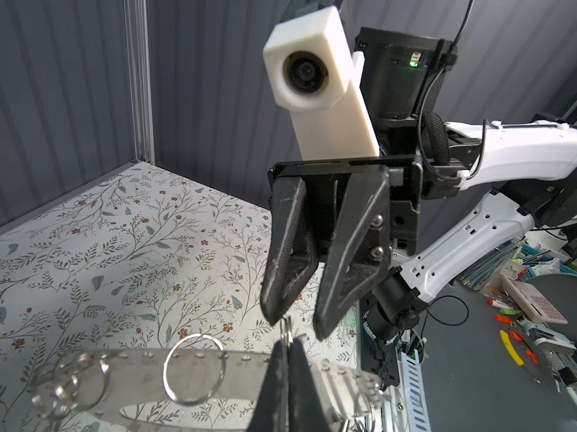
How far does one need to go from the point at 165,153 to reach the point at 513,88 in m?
0.93

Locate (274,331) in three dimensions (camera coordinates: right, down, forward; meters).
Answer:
(-0.027, 0.205, 0.462)

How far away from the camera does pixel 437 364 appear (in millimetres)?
504

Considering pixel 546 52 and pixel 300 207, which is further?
pixel 546 52

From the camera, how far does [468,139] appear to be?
0.868ft

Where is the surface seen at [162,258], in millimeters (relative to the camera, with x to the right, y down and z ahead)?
(-268, 84, 513)

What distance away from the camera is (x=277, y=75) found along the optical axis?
0.397 ft

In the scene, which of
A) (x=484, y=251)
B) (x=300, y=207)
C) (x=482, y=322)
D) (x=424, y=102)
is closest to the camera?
(x=300, y=207)

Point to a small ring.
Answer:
[286, 327]

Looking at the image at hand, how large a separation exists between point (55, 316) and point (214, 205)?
0.39 metres

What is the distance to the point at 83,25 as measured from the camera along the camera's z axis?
0.50 meters

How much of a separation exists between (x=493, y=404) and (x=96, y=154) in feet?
3.43

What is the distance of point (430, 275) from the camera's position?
416mm

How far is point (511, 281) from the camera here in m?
0.71

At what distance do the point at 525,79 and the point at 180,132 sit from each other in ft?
2.84

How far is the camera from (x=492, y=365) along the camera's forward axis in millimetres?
541

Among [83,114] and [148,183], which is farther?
[148,183]

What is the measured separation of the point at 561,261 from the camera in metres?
0.98
